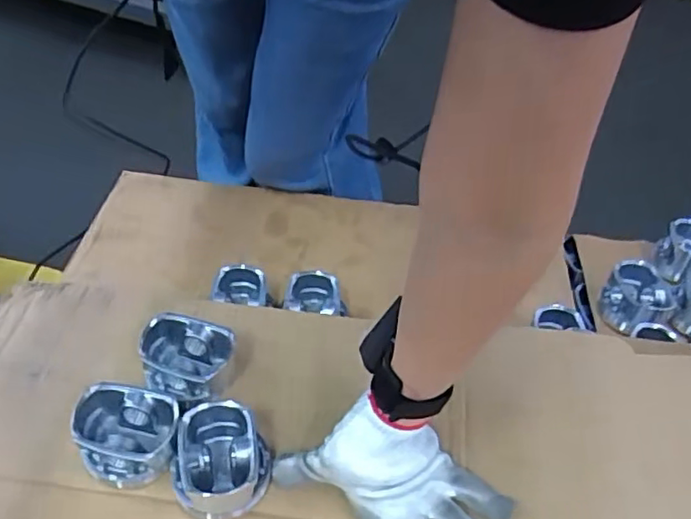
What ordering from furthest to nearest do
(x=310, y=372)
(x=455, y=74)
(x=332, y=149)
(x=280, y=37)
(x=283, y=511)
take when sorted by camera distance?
(x=332, y=149) → (x=280, y=37) → (x=310, y=372) → (x=283, y=511) → (x=455, y=74)

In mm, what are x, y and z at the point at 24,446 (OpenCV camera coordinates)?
(-253, 148, 485)

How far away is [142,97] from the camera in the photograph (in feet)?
5.695

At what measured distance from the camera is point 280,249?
730mm

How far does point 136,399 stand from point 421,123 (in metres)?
0.525

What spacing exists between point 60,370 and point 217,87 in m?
0.427

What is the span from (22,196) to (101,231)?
132.7cm

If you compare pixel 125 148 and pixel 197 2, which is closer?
pixel 197 2

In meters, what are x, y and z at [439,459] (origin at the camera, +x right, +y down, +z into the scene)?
(0.075, 0.160, 0.484)

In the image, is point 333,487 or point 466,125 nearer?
point 466,125

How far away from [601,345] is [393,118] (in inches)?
16.64

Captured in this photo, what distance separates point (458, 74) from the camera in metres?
0.278

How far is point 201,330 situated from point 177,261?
0.203 metres

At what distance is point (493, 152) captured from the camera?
28.3 centimetres

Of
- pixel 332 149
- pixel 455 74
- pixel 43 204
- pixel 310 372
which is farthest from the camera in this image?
pixel 43 204

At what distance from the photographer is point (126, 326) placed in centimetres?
56.9

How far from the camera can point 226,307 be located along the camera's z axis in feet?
1.971

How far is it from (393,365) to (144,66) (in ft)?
5.150

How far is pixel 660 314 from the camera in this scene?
2.162 feet

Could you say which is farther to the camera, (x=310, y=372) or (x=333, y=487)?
(x=310, y=372)

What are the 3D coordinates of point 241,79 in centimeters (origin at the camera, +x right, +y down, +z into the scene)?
(-13.2, -22.9, 78.4)

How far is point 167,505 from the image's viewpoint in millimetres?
461

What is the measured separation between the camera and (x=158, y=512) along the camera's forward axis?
1.495ft
